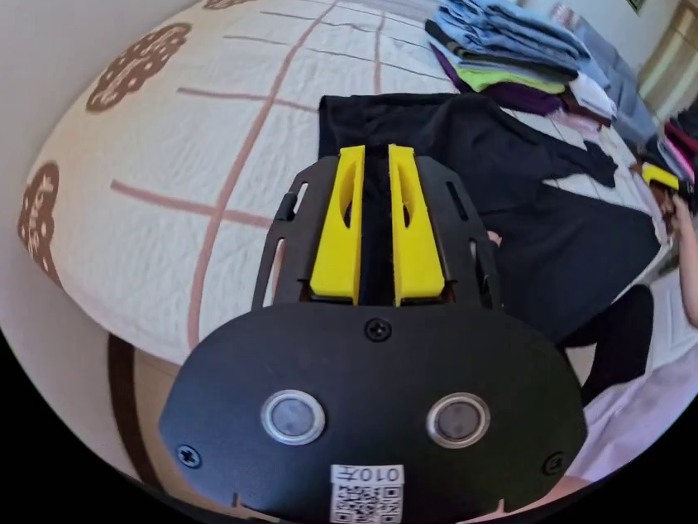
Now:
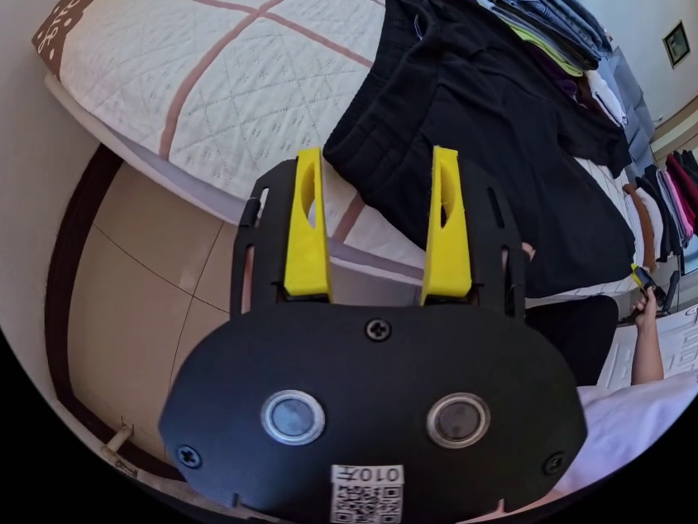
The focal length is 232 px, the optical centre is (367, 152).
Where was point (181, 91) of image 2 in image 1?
[190, 329]
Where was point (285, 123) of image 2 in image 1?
hidden
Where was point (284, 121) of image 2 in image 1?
hidden
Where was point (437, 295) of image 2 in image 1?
on the gripper
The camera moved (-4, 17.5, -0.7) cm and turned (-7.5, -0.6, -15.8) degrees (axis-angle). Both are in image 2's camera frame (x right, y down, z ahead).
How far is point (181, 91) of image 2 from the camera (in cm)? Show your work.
Match in image 1: (190, 329)
Lens distortion: too large to triangulate
Depth ~ 19.2 cm
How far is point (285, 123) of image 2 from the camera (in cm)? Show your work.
Match in image 1: hidden, so can't triangulate
Depth ~ 22.2 cm
